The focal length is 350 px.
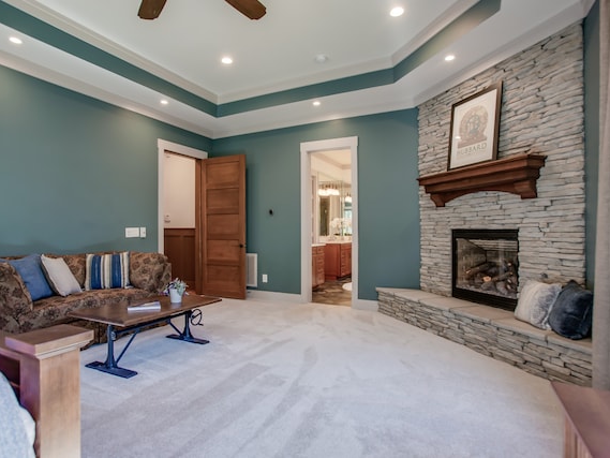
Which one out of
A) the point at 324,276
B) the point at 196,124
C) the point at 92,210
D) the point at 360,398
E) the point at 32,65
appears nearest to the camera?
the point at 360,398

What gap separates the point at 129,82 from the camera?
3799 mm

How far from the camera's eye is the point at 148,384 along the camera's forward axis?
2417mm

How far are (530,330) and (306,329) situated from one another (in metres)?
2.04

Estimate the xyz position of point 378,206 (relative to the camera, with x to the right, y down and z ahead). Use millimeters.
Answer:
(996, -305, 4727)

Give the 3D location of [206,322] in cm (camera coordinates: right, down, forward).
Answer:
(-117, 110, 403)

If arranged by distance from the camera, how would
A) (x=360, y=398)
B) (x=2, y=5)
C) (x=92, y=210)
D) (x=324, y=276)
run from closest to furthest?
(x=360, y=398) < (x=2, y=5) < (x=92, y=210) < (x=324, y=276)

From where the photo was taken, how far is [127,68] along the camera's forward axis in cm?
372

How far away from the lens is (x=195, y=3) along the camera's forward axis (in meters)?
2.93

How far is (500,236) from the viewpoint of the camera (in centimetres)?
345

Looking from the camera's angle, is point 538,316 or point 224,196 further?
point 224,196

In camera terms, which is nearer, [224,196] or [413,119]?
[413,119]

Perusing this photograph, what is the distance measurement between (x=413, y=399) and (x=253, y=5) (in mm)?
2936

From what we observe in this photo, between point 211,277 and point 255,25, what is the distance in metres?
3.69

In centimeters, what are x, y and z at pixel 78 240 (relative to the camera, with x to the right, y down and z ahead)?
(-257, 13, 381)

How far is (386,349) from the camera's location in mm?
3219

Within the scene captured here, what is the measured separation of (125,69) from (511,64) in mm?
3914

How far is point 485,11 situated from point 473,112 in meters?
1.02

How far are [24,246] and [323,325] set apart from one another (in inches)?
126

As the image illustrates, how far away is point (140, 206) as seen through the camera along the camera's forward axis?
455 centimetres

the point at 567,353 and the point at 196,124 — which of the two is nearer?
the point at 567,353

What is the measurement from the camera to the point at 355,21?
3.29 m

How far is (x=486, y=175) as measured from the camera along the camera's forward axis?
3.32m
